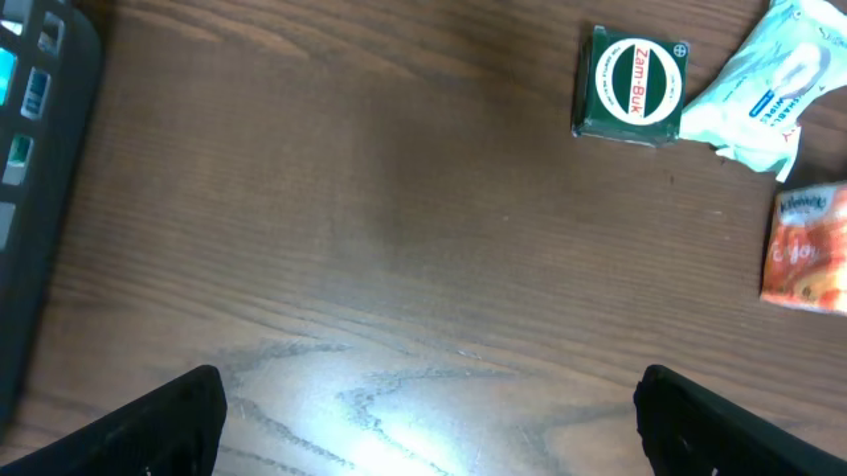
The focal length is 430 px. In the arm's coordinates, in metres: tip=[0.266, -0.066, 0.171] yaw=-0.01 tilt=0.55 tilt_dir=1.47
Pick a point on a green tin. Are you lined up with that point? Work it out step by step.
Green tin: pixel (630, 78)
Spot straight below the gripper: (409, 316)
Gap right in the picture ≈ 0.135 m
Gap up in the picture ≈ 0.150 m
Picture right, in the arm's axes = (cos(yaw), sin(yaw)) = (cos(-0.01), sin(-0.01)) = (1.000, -0.010)
Picture up, in the arm's axes = (-sin(yaw), cos(yaw)) = (0.010, 1.000)
Move = gap right × picture right + gap up × picture up = 0.135 × (1.000, -0.010) + 0.150 × (0.010, 1.000) = (0.137, 0.149) m
New position = tip + move = (0.266, -0.066) + (0.137, 0.149) = (0.403, 0.083) m
Distance to move = √(0.137² + 0.149²) = 0.202 m
Lined up (within 0.02 m)? 0.202 ≥ 0.02, so no
